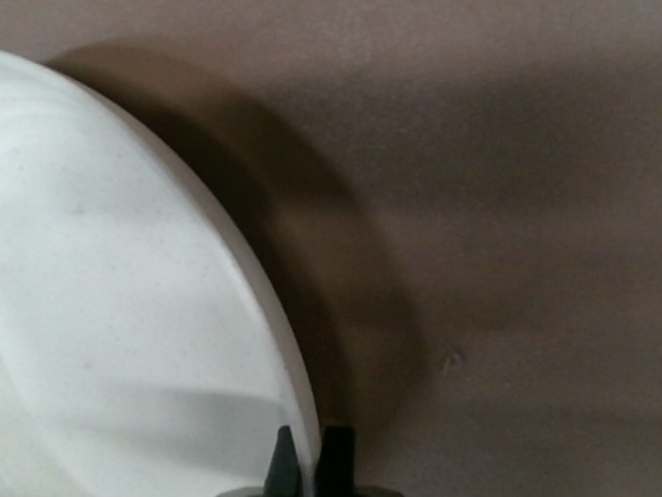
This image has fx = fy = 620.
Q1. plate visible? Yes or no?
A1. Yes.

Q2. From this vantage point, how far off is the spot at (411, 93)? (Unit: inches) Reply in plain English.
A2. The range from the camera to the spot at (411, 93) is 5.1 in.

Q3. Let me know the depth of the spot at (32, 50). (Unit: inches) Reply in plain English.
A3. The estimated depth of the spot at (32, 50) from the camera is 7.2 in.

